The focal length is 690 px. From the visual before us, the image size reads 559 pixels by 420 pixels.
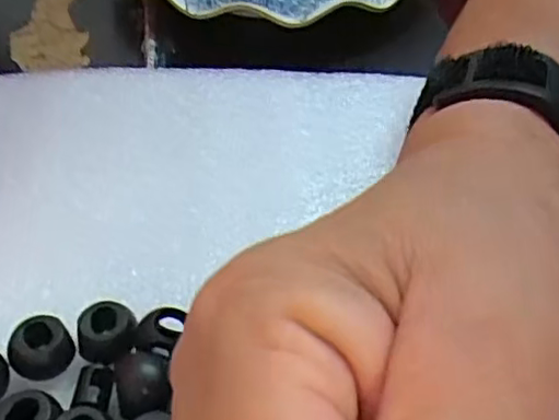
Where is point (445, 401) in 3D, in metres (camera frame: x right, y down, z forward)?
(0.023, 0.027, 0.098)

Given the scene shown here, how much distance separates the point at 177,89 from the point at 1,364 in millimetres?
143

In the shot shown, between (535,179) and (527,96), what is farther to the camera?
(527,96)

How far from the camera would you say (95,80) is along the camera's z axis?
0.300 m

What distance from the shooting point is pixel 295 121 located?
0.288 metres

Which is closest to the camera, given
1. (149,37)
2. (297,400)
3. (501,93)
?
(297,400)

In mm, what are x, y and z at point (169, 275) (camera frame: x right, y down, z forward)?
(-43, 26, 277)

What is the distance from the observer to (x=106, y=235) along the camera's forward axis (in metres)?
0.282

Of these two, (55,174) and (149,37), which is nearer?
(55,174)

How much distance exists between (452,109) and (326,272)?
3.38 inches

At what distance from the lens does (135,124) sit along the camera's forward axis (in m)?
0.285

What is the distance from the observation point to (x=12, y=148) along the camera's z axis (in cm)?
29.0

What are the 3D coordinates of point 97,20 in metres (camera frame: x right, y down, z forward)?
(-0.102, -0.107, 0.393)

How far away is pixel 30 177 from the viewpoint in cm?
28.8

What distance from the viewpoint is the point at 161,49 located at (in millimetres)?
335

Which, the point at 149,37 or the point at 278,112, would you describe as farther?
the point at 149,37

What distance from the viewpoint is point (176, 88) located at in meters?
0.298

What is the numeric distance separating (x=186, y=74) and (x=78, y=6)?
144mm

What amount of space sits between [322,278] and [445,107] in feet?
0.291

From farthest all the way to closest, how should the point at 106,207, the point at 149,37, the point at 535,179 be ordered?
the point at 149,37 > the point at 106,207 > the point at 535,179

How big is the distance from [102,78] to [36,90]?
1.12 inches

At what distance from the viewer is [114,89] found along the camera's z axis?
294 mm

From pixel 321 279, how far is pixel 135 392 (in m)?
0.092
